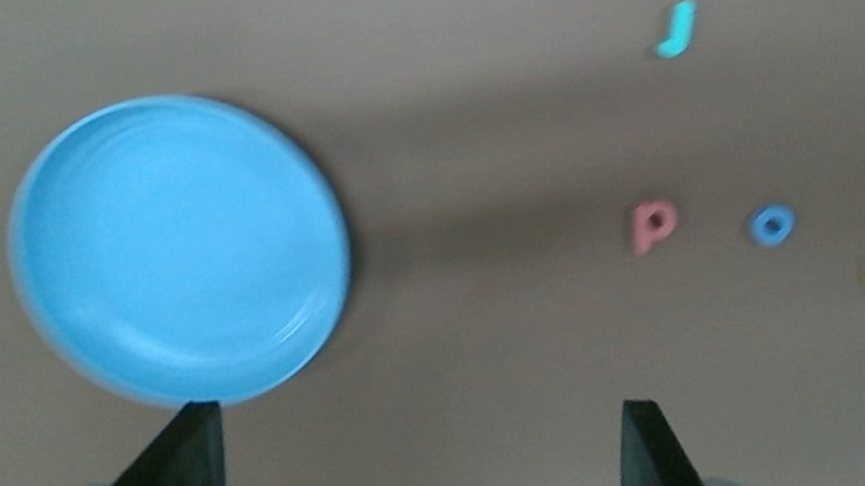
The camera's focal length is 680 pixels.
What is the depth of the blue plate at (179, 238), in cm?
40.3
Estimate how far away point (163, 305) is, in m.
0.428
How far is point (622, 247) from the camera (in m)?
0.437
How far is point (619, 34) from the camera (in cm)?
40.4
